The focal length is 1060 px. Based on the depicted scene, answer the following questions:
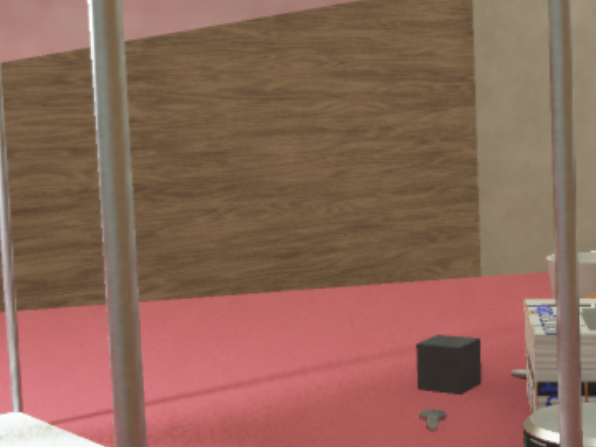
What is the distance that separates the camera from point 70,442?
2.303ft

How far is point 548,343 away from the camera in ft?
2.315

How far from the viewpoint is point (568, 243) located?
0.400m

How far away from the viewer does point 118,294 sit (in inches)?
10.77

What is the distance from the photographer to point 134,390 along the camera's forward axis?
27.7 cm

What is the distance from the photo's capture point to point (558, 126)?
1.301 ft

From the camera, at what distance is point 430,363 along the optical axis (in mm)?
853

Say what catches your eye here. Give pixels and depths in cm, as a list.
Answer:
- block (448, 363): 84.4 cm

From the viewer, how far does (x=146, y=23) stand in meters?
0.530
